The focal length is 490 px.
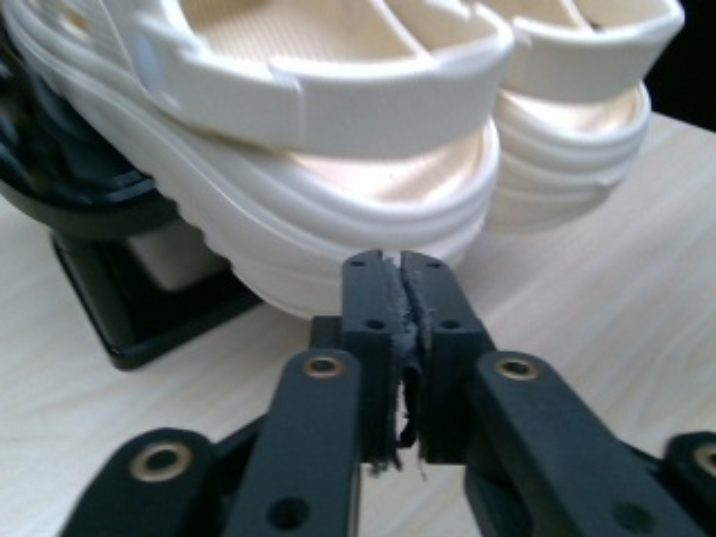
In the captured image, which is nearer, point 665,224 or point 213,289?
point 213,289

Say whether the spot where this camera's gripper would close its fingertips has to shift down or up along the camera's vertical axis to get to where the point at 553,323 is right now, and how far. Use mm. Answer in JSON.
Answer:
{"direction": "down", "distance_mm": 25}

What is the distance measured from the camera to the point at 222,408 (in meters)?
0.233

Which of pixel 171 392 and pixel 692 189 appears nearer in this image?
pixel 171 392

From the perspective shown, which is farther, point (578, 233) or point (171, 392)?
point (578, 233)

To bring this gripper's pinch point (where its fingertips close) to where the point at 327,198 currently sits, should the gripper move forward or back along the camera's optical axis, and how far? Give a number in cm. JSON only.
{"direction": "forward", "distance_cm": 2.7}

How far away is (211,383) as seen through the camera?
0.243 metres

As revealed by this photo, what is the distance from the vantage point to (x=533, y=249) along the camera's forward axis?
327 millimetres

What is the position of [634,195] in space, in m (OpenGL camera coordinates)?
(0.215, 0.057, -0.379)

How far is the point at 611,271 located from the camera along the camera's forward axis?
1.025 feet

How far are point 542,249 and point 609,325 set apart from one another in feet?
0.228

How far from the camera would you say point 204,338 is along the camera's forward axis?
0.265 metres

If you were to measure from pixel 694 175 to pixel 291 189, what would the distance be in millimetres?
401

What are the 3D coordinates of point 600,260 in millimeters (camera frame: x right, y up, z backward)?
(160, 5, -321)

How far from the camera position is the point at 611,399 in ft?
0.794

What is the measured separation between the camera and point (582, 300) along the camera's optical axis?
29.2 centimetres

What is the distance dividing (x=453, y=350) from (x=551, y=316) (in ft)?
0.769

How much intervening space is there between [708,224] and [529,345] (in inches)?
7.79

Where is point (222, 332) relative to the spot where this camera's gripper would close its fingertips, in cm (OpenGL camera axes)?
(-8.4, -2.9, -15.6)

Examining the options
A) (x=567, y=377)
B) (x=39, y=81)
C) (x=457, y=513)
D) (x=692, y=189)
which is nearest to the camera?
(x=39, y=81)

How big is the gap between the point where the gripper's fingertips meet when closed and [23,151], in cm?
15.4

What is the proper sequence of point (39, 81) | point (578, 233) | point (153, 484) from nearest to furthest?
point (153, 484), point (39, 81), point (578, 233)

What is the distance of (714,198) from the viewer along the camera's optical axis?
380mm

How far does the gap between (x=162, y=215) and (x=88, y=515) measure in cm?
16.5

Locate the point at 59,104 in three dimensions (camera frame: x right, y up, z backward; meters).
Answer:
(-0.111, 0.061, -0.176)

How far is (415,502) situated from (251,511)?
17.7 cm

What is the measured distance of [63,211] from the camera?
18.2cm
